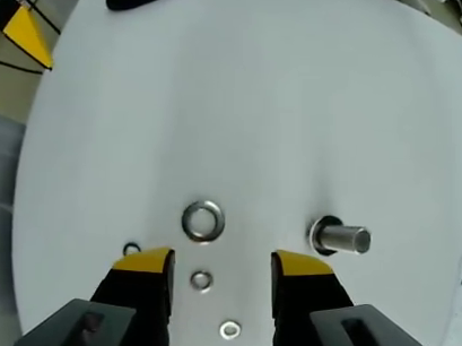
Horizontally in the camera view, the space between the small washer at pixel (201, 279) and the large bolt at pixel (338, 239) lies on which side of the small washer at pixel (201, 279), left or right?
right
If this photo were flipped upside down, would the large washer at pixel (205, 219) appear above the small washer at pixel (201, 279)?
no
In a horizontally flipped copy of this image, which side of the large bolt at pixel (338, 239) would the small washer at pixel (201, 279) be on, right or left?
right
